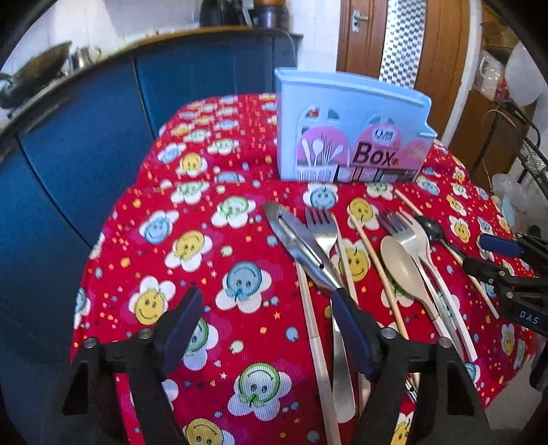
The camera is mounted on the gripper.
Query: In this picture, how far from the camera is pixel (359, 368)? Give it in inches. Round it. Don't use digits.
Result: three inches
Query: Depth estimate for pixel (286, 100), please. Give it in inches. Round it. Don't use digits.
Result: six inches
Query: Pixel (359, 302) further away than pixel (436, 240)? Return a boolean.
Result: false
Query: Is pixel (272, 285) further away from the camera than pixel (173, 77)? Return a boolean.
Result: false
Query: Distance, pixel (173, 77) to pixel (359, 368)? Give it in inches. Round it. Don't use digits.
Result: thirty-one inches
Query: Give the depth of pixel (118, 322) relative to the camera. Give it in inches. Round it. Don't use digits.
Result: five inches
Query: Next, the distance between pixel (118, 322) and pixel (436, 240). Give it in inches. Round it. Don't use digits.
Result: twelve inches
